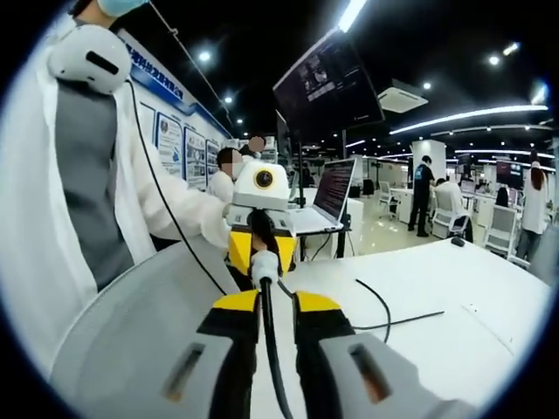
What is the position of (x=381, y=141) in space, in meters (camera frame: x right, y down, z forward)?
(3.163, -2.136, 4.805)

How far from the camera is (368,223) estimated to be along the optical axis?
373.8 centimetres

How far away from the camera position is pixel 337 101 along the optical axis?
1.794ft

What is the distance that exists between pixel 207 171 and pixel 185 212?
3331mm

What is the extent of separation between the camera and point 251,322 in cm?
7.0

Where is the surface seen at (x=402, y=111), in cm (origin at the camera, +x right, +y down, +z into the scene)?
(246.4, -199.3, 268.2)

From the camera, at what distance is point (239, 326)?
0.219 feet

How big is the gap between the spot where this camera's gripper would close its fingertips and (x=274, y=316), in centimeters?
33.7

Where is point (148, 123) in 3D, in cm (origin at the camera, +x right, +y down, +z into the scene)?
(-140.4, -93.9, 145.0)

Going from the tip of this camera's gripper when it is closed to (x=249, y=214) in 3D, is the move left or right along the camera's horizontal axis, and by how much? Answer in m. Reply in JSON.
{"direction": "left", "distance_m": 0.043}

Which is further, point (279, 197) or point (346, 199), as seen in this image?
point (346, 199)

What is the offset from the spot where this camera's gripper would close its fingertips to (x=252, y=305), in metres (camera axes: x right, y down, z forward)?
(-0.018, -0.012, -0.039)

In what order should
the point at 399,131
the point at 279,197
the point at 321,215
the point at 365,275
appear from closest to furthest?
1. the point at 279,197
2. the point at 365,275
3. the point at 321,215
4. the point at 399,131

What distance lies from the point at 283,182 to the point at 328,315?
7.78 inches

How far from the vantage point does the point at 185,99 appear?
2271 mm

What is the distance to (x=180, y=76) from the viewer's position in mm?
1927

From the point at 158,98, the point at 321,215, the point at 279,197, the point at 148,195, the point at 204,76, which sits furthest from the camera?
the point at 204,76

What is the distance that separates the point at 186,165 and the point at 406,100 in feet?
12.62

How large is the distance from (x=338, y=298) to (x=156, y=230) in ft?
1.58

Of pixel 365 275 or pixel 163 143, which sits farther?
pixel 163 143

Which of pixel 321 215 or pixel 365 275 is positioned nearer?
pixel 365 275

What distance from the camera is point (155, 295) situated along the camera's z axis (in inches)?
7.59

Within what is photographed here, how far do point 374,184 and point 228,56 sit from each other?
16.631 ft

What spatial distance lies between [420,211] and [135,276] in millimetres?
3739

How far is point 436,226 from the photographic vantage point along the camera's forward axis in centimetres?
210.8

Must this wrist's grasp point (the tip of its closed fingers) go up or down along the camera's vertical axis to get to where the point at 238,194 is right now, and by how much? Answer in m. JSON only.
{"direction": "up", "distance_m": 0.084}

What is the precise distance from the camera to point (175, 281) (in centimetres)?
24.0
